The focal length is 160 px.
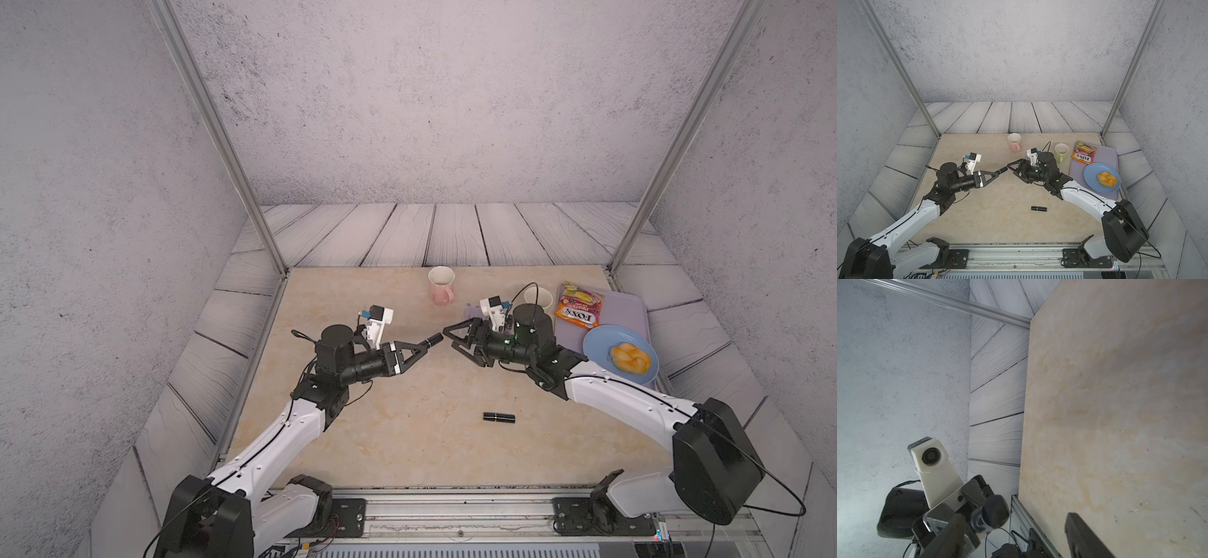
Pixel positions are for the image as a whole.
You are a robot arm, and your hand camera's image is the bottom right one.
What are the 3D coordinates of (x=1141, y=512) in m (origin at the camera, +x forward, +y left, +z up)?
(0.229, -0.172, -0.127)

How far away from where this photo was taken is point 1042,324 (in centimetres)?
54.7

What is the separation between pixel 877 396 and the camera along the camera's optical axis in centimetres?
49.5

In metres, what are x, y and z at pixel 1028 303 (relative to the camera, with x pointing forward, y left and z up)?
(0.580, -0.018, 0.378)

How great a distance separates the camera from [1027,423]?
60.8 cm

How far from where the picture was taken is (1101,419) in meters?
0.30

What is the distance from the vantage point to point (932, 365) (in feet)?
1.85

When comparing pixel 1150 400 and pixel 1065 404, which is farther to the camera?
pixel 1065 404

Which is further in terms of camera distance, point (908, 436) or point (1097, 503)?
point (908, 436)

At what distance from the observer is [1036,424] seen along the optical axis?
0.54 m

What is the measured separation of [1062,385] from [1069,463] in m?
0.19

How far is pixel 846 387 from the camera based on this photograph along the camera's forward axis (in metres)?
0.46

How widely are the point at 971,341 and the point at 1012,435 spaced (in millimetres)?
389

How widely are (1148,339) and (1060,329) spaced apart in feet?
0.82

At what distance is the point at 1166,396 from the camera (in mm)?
217

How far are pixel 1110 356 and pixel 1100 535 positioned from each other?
1.008 ft

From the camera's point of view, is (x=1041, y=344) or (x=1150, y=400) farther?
(x=1041, y=344)
